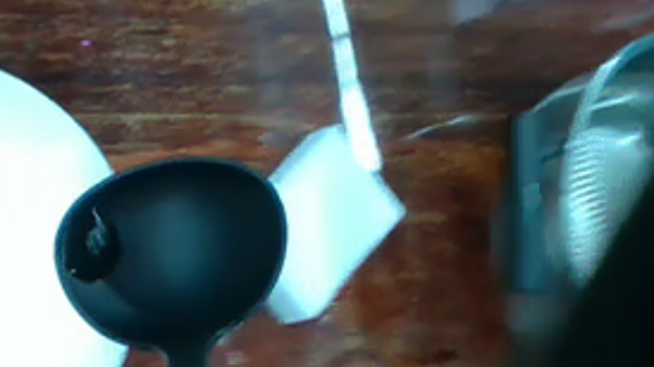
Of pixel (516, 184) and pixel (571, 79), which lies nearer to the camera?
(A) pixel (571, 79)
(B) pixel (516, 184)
B

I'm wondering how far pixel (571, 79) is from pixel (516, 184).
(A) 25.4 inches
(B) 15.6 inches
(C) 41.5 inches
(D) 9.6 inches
D

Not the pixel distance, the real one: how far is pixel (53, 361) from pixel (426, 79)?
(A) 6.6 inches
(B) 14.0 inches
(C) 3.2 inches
B

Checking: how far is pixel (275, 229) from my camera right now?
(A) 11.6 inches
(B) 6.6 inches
A

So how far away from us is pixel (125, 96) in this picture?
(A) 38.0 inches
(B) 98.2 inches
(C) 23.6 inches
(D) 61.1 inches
C

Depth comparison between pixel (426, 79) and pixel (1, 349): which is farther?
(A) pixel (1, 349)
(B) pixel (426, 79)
B

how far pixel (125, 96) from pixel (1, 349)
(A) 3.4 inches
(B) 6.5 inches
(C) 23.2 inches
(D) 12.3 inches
B

